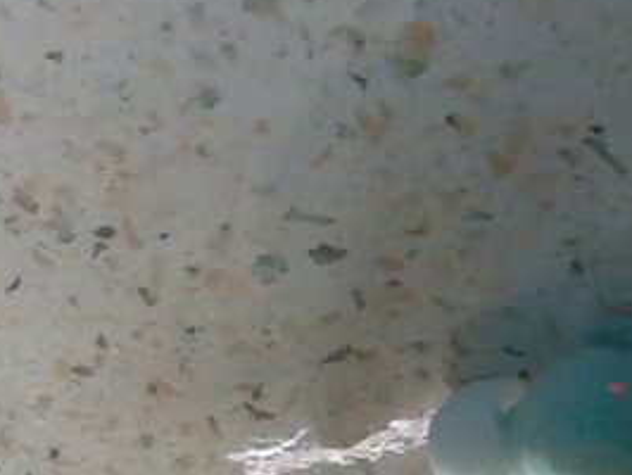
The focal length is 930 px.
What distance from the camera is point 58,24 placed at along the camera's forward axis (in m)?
0.089

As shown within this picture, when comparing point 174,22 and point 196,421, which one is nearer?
point 174,22

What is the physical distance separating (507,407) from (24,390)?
0.058 m

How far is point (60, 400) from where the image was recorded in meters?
0.111

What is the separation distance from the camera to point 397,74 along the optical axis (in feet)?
0.263

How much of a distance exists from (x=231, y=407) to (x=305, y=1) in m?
0.046

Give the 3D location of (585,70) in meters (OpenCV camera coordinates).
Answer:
(0.022, -0.014, 0.075)

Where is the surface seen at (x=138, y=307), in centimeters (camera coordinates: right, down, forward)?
(-1.9, 0.7, 10.1)

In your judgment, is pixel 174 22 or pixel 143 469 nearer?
pixel 174 22

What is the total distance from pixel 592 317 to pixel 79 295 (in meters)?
0.054

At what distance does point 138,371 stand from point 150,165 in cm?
2.6

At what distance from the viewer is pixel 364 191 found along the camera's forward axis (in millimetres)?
86

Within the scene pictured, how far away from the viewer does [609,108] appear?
0.075m

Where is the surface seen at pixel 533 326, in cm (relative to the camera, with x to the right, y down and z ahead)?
(2.1, 0.8, 8.7)

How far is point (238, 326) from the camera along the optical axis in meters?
0.098

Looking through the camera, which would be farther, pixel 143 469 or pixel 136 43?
pixel 143 469

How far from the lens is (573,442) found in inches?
3.09

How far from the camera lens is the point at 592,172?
0.257 ft

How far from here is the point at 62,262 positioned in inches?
3.99

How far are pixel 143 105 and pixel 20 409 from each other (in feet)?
0.148
